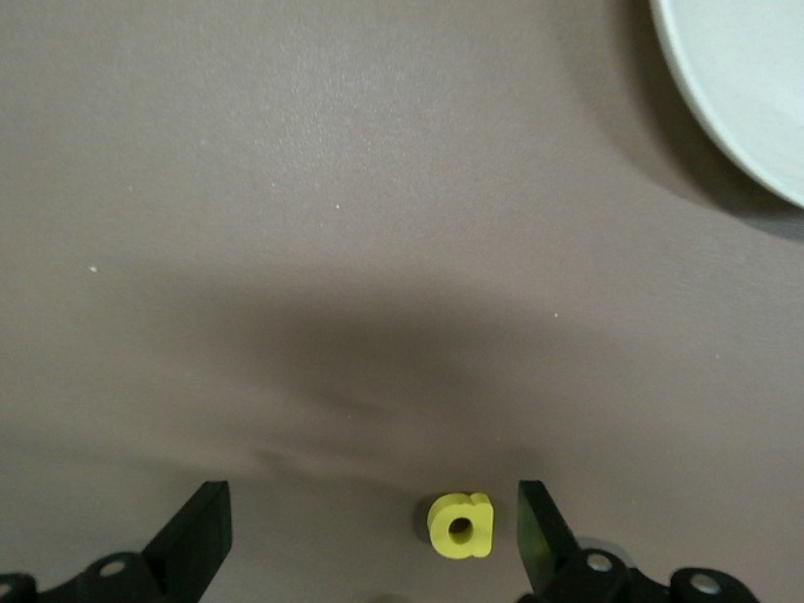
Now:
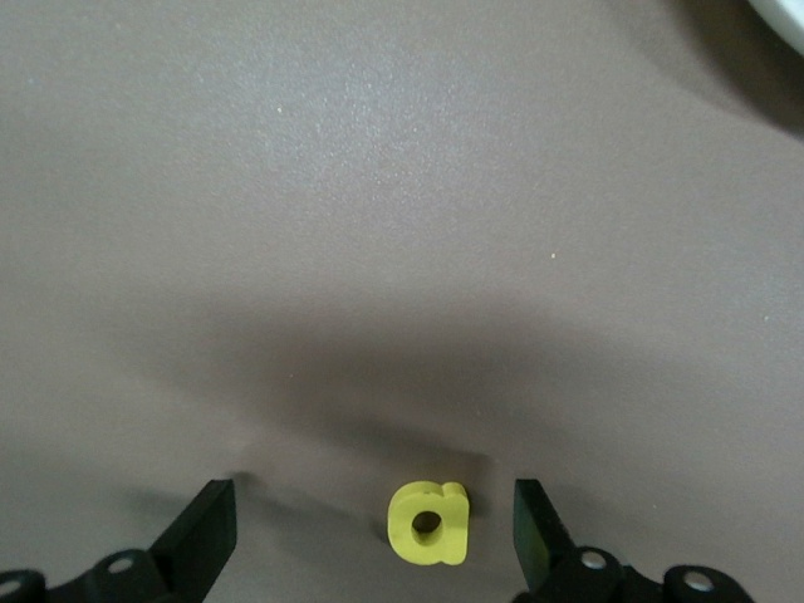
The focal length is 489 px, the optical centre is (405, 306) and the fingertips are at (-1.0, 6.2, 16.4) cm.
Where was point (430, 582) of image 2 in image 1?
[464, 571]
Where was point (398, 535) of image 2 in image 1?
[438, 537]
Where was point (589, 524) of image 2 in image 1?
[595, 525]
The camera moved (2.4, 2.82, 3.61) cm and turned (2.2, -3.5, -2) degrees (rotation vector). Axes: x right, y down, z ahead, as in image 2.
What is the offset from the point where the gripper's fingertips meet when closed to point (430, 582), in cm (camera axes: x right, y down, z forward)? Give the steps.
Same point in image 1: (464, 571)
Lens distortion: small
With the camera's turn undone = (464, 571) rotated by (-2.2, 3.5, 2) degrees = (486, 601)
Parallax in x = 486 − 430 = 56 px
Pixels from centre = 486 − 405 = 81 px
Depth = (focal length × move right − pixels from centre × move ahead) / parallax = (489 × 2.4 − 81 × 3.61) / 56 = (1173.6 − 292.41) / 56 = 881.19 / 56 = 15.7 cm
Right of the camera = (x − centre x) × depth / focal length = (430 − 405) × 15.7 / 489 = 0.8 cm
Down from the camera = (y − centre y) × depth / focal length = (582 − 306) × 15.7 / 489 = 8.9 cm
From the fingertips = (right, down, depth) − fingertips = (0.8, 8.9, 15.7) − (-1.0, 6.2, 16.4) = (1.8, 2.7, -0.7) cm
Between the fingers? no
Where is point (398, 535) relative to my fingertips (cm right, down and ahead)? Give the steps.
Same point in image 1: (438, 537)
Lens distortion: small
With the camera's turn undone = (438, 537) rotated by (-2.2, 3.5, 2) degrees = (460, 563)
Parallax in x = 460 − 398 = 62 px
Pixels from centre = 460 − 405 = 55 px
Depth = (focal length × move right − pixels from centre × move ahead) / parallax = (489 × 2.4 − 55 × 3.61) / 62 = (1173.6 − 198.55) / 62 = 975.05 / 62 = 15.7 cm
Right of the camera = (x − centre x) × depth / focal length = (398 − 405) × 15.7 / 489 = -0.2 cm
Down from the camera = (y − centre y) × depth / focal length = (535 − 306) × 15.7 / 489 = 7.4 cm
From the fingertips = (right, down, depth) − fingertips = (-0.2, 7.4, 15.7) − (-1.0, 6.2, 16.4) = (0.8, 1.2, -0.7) cm
Between the fingers? maybe
